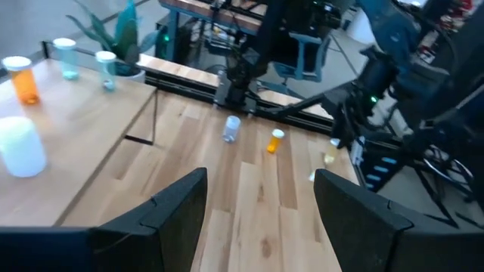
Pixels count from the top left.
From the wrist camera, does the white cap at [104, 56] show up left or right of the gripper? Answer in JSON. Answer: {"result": "left"}
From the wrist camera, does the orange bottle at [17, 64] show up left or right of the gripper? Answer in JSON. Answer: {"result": "left"}
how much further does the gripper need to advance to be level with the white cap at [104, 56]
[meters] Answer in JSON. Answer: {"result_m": 0.306}
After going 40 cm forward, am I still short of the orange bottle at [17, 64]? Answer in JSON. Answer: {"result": false}
